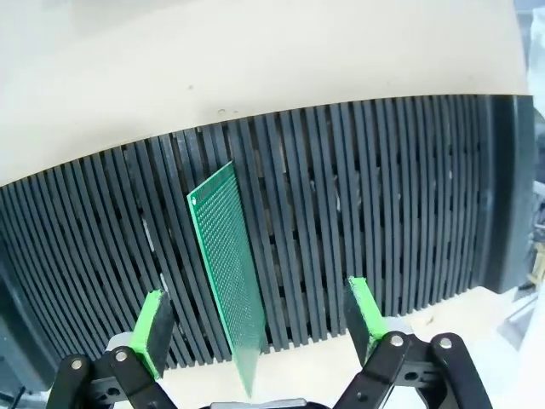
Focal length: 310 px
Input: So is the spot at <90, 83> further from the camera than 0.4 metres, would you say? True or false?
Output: false
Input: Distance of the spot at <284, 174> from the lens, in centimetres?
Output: roughly 19 centimetres
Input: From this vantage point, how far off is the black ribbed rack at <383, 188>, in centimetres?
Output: roughly 20 centimetres
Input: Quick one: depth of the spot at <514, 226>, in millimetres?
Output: roughly 202 millimetres
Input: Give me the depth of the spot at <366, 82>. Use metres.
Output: roughly 0.20 metres
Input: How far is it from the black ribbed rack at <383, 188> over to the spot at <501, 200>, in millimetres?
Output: roughly 114 millimetres
